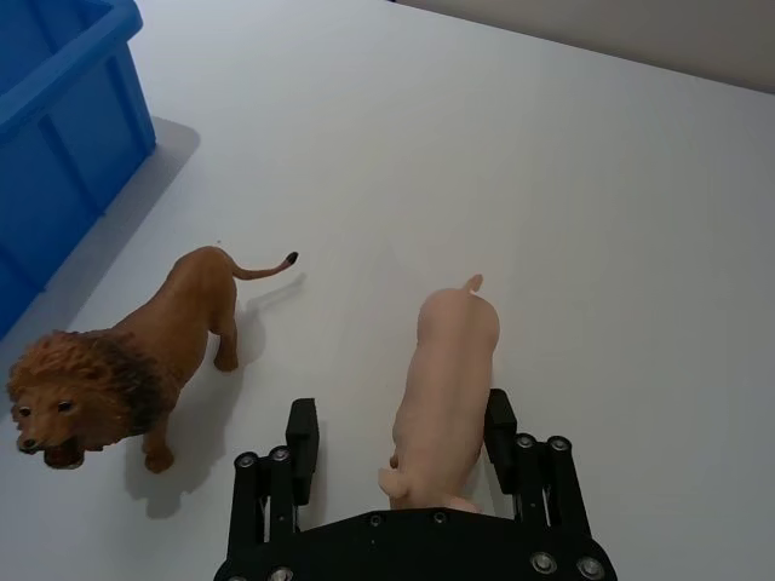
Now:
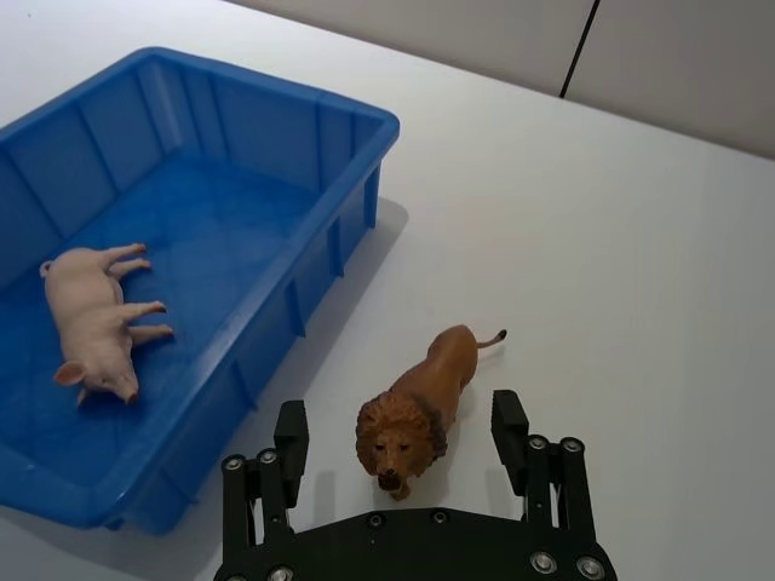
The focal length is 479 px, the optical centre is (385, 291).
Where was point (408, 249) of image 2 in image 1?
[195, 177]
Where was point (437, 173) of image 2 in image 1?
[239, 90]
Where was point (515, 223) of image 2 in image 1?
[329, 137]
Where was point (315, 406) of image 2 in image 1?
hidden
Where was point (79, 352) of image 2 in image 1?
out of view
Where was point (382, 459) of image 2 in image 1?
[27, 428]
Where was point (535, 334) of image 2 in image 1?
[345, 255]
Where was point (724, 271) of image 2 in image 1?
[555, 167]
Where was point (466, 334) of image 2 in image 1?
[215, 256]
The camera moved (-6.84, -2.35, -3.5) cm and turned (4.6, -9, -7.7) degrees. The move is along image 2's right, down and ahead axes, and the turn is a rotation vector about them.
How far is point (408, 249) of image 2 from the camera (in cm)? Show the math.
In image 1: (195, 177)
Lens distortion: small
With the camera's turn undone = (195, 177) rotated by (-4.6, 9, 7.7) degrees = (293, 203)
Disparity in x = 293 - 408 = -115 px
Pixels from centre = 293 - 385 = -92 px
Depth = (focal length * move right - pixels from centre * move ahead) / disparity = (479 * (-6.84) - (-92) * (-3.5)) / (-115) = (-3276.36 - 322) / (-115) = -3598.36 / (-115) = 31.3 cm
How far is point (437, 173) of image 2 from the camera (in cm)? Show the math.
In image 1: (239, 90)
Lens distortion: small
With the camera's turn undone = (239, 90) rotated by (-4.6, 9, 7.7) degrees = (345, 127)
Disparity in x = 345 - 437 = -92 px
Pixels from centre = 345 - 385 = -40 px
Depth = (focal length * move right - pixels from centre * move ahead) / disparity = (479 * (-6.84) - (-40) * (-3.5)) / (-92) = (-3276.36 - 140) / (-92) = -3416.36 / (-92) = 37.1 cm
